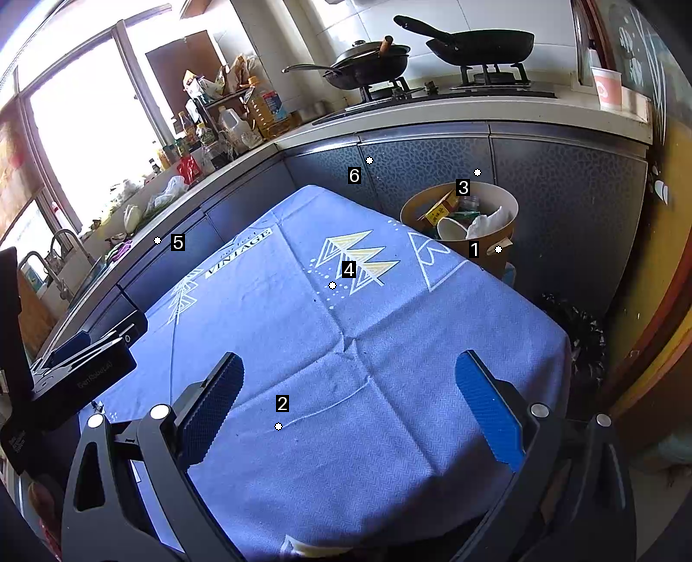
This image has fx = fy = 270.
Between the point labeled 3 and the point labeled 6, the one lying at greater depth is the point labeled 6.
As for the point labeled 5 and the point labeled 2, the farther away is the point labeled 5.
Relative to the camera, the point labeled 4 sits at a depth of 13.2 inches.
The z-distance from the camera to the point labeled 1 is 14.3 inches.
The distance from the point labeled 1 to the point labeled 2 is 15.0 inches.
